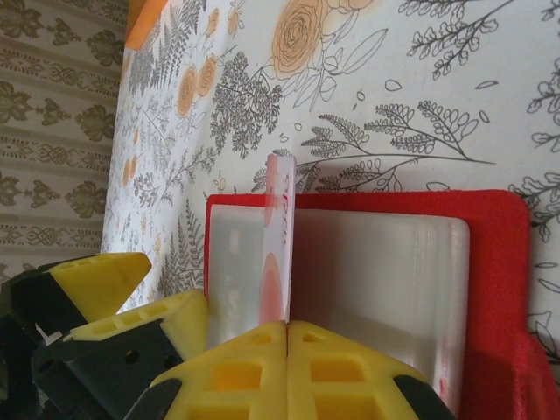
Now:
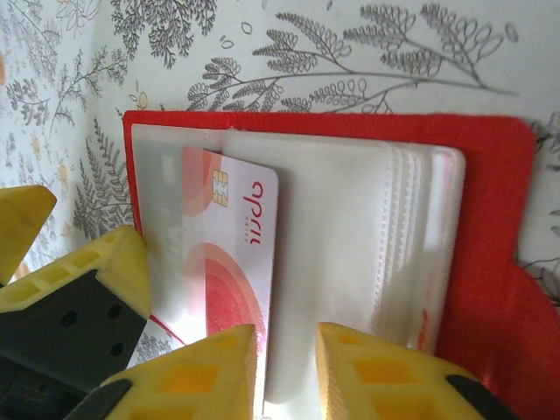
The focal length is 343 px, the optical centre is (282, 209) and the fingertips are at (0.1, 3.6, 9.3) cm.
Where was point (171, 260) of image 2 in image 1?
[228, 322]
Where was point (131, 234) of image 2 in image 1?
[198, 296]
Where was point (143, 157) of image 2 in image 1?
[216, 231]
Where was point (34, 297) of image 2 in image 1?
[111, 333]
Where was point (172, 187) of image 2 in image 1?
[236, 257]
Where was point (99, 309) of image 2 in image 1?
[156, 354]
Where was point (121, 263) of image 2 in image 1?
[183, 318]
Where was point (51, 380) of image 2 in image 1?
[105, 414]
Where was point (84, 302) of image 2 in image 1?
[146, 345]
